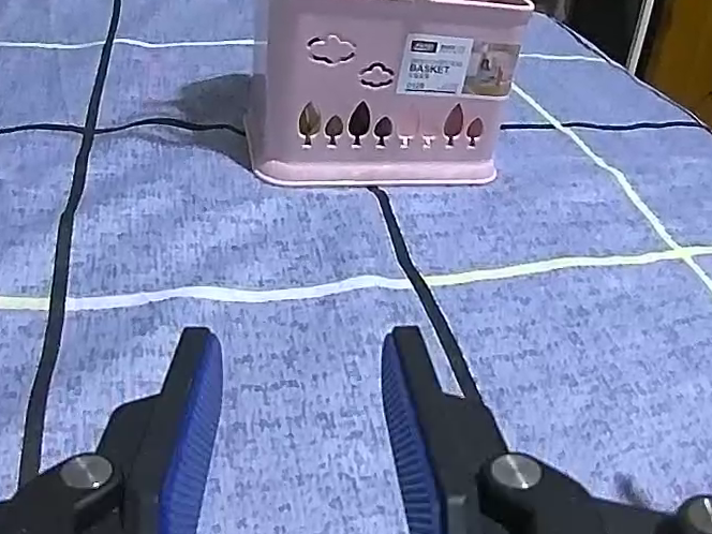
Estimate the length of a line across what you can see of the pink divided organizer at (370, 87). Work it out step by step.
Real size ≈ 14.4 cm
Edge pixels: (256, 43), (516, 60)
Size in the image = √((516 − 256)² + (60 − 43)²) = 261 px
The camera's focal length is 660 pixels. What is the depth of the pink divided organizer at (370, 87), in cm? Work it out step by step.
Distance from the camera = focal length × real size ÷ size in the image = 660 × 14.4 ÷ 261 = 36.4 cm
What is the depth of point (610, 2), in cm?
162.6
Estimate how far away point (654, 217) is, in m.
0.369
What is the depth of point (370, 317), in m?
0.275
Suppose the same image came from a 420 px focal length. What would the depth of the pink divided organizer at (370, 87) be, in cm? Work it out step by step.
Distance from the camera = focal length × real size ÷ size in the image = 420 × 14.4 ÷ 261 = 23.2 cm
